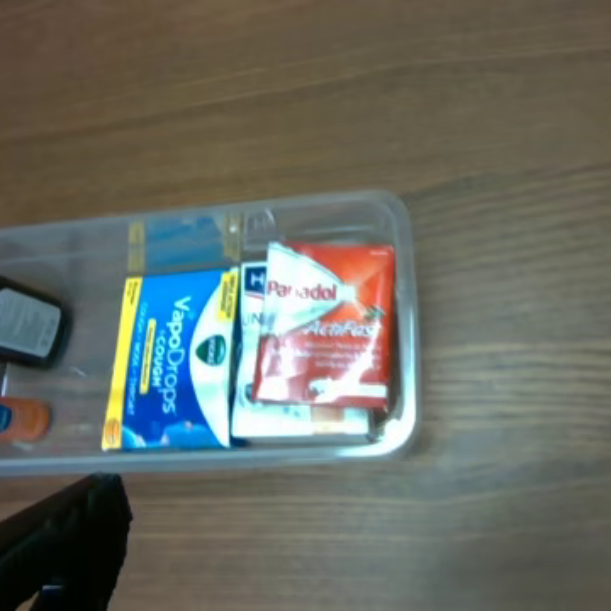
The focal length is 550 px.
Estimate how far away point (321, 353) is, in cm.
28.7
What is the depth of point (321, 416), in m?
0.308
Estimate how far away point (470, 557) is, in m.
0.315
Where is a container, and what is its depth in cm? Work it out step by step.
Location: (75, 257)
Endpoints: (117, 218), (137, 470)
Size in pixels = sqrt((137 - 117)^2 + (470 - 218)^2) = 253 px
True size ≈ 14.5 cm
Depth = focal length * true size / size in pixels = 550 * 14.5 / 253 = 31.5 cm
